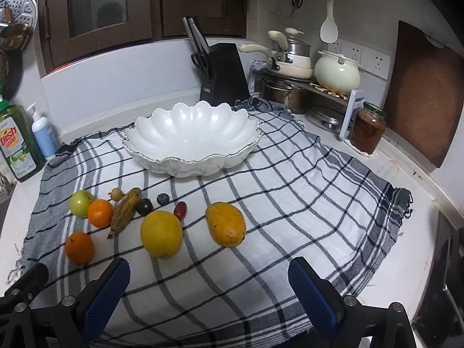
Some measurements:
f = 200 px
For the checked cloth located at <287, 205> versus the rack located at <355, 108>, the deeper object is the rack.
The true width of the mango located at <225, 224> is five centimetres.
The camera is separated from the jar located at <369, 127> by thirty-nine centimetres.
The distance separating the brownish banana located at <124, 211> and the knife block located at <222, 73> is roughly fifty centimetres.
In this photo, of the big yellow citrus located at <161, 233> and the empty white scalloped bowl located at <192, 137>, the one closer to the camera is the big yellow citrus.
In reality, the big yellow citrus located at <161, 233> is five centimetres wide.
